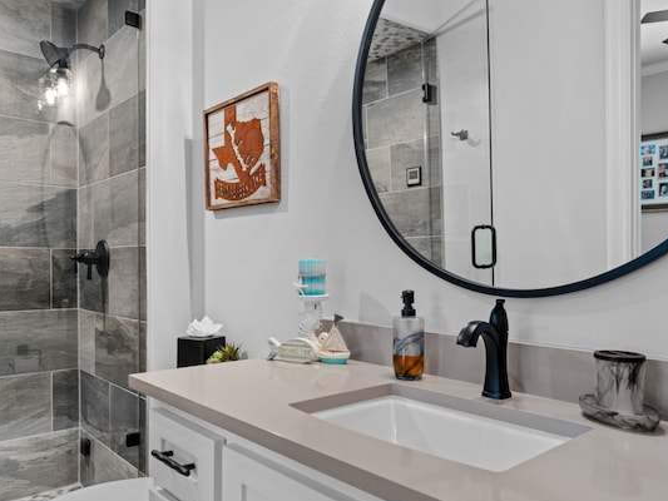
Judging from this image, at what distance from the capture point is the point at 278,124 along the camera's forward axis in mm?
1647

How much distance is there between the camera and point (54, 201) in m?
2.63

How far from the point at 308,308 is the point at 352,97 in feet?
1.82

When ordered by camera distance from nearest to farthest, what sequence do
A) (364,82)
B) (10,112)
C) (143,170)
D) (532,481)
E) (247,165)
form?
(532,481) < (364,82) < (247,165) < (143,170) < (10,112)

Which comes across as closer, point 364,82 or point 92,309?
point 364,82

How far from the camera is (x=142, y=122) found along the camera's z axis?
6.88 feet

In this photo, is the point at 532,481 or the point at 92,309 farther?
the point at 92,309

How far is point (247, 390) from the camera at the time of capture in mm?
1076

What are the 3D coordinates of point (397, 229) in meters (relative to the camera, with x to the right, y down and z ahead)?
(0.15, -0.05, 1.28)

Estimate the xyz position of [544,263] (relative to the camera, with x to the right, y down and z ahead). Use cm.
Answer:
(38, 2, 101)

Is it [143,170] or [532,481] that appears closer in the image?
[532,481]

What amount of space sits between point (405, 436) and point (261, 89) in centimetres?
111

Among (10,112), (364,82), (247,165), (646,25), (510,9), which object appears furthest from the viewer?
(10,112)

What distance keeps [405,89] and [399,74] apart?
43mm

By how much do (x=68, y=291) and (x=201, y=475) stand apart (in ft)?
6.45

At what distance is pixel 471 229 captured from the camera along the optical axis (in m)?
1.14

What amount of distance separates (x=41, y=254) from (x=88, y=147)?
560 millimetres

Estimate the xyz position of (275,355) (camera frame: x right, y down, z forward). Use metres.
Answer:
(-0.15, 0.27, 1.39)

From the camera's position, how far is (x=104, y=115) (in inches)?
95.8

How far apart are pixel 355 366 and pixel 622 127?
0.75 m

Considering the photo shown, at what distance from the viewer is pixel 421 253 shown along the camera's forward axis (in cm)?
122

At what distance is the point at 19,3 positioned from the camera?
2563 millimetres

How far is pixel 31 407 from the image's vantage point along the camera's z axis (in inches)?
99.4
